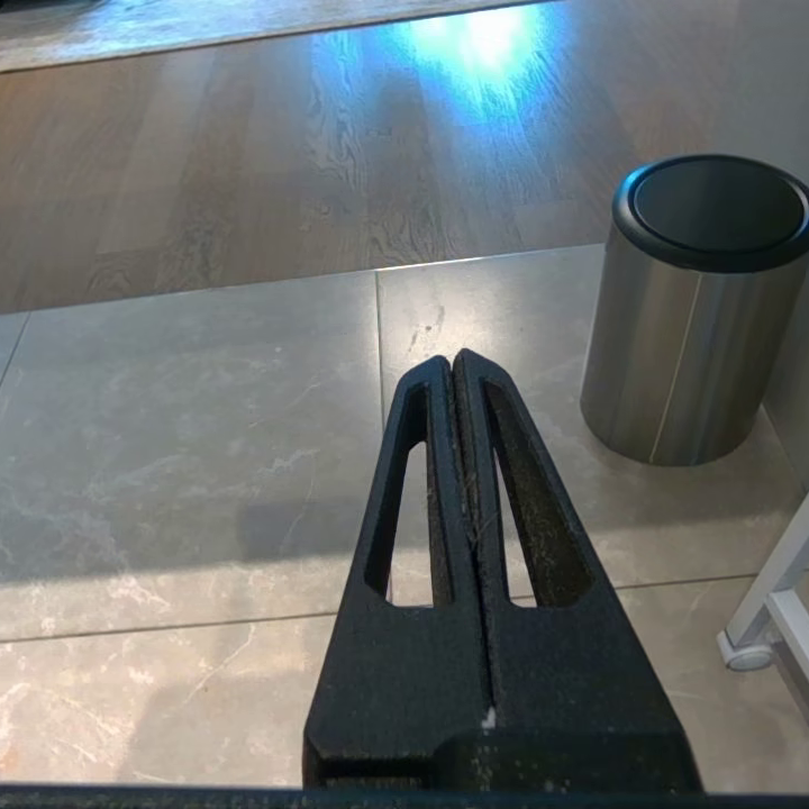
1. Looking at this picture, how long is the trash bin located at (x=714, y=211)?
About 13.7 inches.
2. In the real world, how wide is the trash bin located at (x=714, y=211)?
About 7.5 inches.
